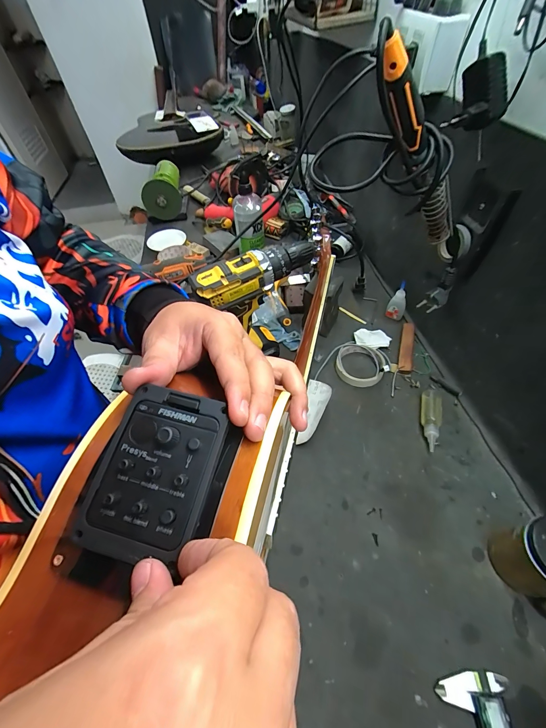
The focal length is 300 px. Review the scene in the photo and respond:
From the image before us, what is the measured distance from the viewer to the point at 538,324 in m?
0.360

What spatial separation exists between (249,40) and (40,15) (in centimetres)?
117.2

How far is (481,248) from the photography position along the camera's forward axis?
39.9 centimetres

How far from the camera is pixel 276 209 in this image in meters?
0.831

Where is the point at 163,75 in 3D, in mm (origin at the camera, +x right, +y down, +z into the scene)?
(-689, -1819, 1884)

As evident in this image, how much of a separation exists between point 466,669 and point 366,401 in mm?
323

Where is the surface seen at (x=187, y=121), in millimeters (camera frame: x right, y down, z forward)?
(-334, -944, 1167)

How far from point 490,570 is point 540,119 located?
50.1cm

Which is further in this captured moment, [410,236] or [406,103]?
[410,236]

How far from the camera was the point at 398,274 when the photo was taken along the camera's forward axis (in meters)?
0.636

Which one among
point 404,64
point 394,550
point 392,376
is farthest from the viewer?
point 392,376

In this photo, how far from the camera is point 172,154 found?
1072mm

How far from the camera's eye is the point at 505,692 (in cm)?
29.6

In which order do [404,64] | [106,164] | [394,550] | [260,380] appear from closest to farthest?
[260,380] < [404,64] < [394,550] < [106,164]

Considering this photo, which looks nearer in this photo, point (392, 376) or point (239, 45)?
point (392, 376)

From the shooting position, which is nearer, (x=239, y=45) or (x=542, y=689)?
(x=542, y=689)

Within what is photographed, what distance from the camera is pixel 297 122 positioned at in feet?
3.726

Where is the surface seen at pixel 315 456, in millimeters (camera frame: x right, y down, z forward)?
(65, 141, 453)

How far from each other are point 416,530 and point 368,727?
194 millimetres

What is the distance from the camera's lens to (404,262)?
60.6 centimetres

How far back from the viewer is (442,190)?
1.136 ft

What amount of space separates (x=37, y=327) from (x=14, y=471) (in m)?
0.087
